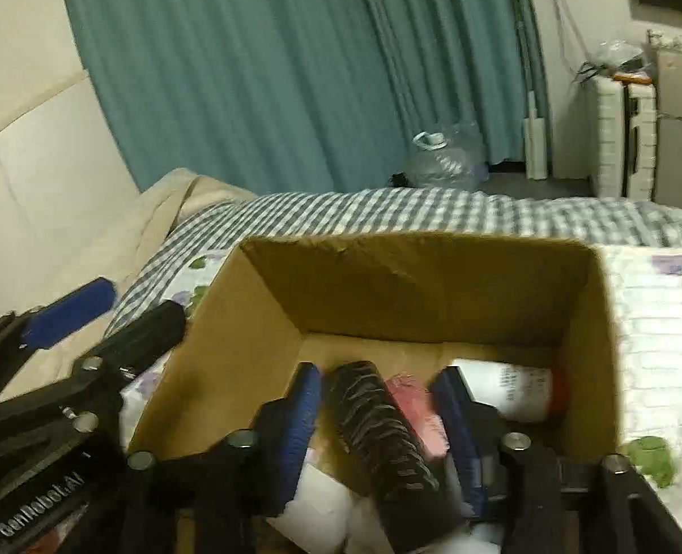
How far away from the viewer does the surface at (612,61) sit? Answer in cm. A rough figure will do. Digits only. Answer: 95
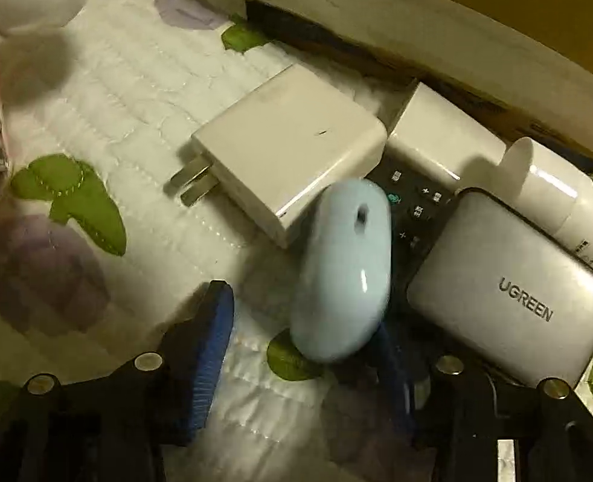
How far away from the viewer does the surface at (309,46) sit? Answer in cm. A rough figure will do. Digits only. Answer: 15
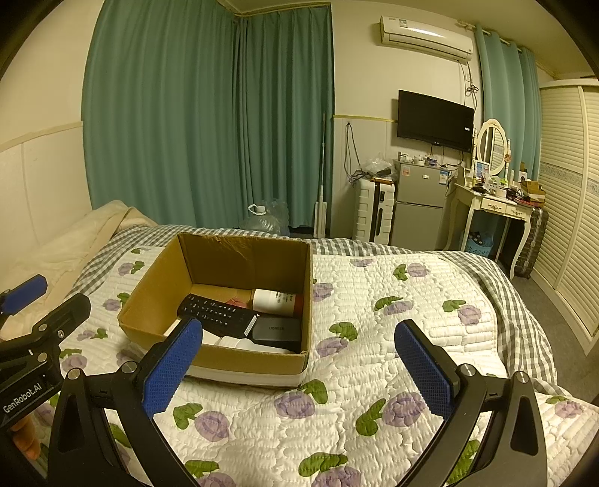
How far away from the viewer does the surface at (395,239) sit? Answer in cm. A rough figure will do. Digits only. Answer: 184
